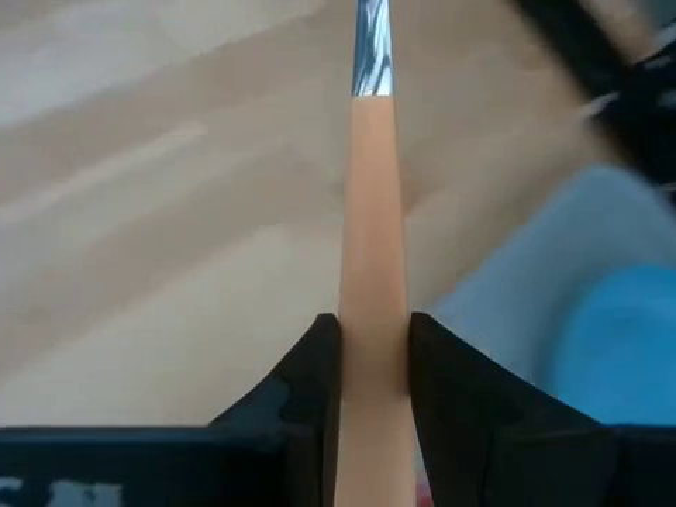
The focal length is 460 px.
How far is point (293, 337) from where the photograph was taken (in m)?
0.302

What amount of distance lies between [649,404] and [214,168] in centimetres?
39.1

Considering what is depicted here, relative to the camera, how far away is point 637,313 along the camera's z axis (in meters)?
0.393

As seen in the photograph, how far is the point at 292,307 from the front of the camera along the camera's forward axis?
307 millimetres

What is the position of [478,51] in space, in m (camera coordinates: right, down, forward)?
(0.135, -0.195, 0.444)

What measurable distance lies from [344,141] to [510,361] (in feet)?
0.694

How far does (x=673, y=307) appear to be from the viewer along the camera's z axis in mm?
406

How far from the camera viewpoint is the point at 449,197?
379 millimetres

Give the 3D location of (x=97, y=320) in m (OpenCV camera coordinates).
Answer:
(-0.143, 0.040, 0.265)

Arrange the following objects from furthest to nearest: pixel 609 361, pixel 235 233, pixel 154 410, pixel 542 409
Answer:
pixel 609 361
pixel 235 233
pixel 154 410
pixel 542 409

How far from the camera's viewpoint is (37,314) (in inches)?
10.04

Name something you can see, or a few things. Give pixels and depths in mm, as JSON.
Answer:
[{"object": "orange-handled fork", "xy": [373, 211], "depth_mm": 108}]

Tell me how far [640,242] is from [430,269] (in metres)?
0.226

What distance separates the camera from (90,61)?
0.309 meters

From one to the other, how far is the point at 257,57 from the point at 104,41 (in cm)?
10.9

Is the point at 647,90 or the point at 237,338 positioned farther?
the point at 647,90

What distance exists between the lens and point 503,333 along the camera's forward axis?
35.2 cm

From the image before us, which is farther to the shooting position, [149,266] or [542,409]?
[149,266]
